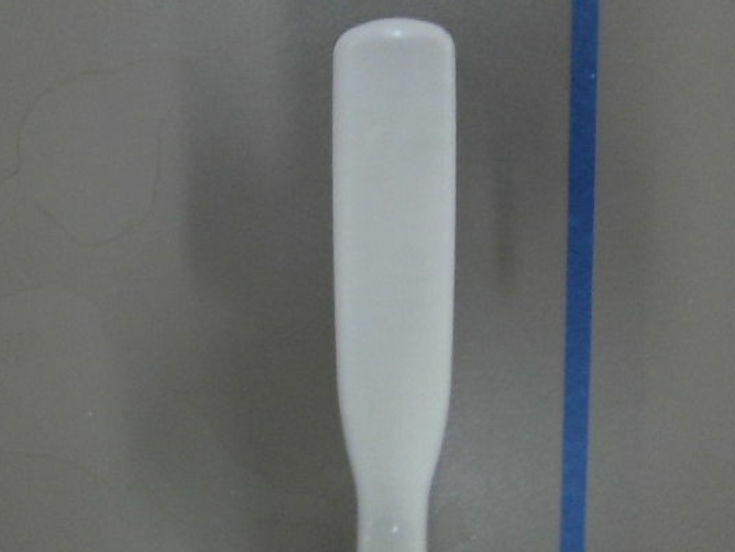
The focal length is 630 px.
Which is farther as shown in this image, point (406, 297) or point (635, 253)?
point (635, 253)

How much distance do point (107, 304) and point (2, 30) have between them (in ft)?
0.392

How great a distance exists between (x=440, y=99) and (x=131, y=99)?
0.434 ft

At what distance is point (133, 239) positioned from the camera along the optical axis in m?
0.259

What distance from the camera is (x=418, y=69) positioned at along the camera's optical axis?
0.190 m

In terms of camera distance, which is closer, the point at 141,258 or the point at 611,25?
the point at 611,25

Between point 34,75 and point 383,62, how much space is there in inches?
6.09

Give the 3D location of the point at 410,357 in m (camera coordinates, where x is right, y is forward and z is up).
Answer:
(0.014, 0.202, -0.026)

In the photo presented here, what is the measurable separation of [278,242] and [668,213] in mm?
153

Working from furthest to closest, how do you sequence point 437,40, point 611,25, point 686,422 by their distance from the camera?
point 686,422 > point 611,25 > point 437,40

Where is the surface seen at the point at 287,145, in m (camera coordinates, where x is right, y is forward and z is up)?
(-0.032, 0.250, 0.052)

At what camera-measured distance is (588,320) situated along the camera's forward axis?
0.835ft

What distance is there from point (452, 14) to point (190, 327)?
0.163 meters

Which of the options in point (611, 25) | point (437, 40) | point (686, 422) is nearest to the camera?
point (437, 40)

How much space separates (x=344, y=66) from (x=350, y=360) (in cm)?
9.2

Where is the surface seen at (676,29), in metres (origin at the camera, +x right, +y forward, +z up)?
(0.115, 0.238, 0.092)

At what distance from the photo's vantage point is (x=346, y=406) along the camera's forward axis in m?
0.207

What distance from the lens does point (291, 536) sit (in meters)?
0.274

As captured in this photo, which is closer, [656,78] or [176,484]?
[656,78]

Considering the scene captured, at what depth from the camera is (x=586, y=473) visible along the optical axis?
10.38 inches

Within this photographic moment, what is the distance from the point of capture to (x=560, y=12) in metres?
0.239

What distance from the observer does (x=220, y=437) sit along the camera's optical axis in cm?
26.9

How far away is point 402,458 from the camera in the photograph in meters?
0.212
